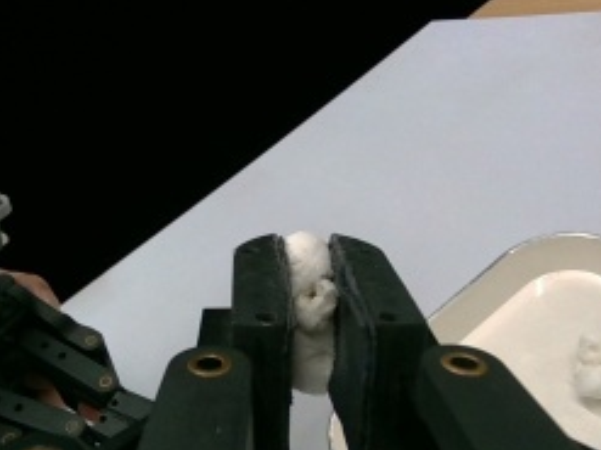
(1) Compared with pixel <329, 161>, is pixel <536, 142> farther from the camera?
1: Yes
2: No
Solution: 2: No
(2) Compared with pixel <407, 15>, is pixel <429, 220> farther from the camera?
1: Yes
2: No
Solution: 2: No
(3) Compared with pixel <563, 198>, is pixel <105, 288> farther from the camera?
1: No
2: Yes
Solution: 2: Yes
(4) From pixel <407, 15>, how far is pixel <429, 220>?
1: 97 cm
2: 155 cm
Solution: 1: 97 cm
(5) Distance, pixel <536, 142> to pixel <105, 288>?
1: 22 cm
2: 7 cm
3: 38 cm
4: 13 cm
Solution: 3: 38 cm
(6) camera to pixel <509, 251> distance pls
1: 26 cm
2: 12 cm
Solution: 1: 26 cm
